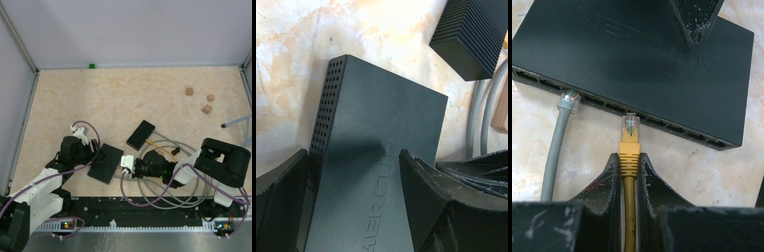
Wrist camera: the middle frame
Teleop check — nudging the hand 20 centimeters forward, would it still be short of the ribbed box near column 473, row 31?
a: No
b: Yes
a
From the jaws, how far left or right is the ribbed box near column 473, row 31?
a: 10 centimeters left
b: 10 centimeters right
b
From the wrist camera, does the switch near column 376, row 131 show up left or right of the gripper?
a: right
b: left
a
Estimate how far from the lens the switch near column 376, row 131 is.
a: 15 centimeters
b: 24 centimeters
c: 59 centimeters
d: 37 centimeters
a
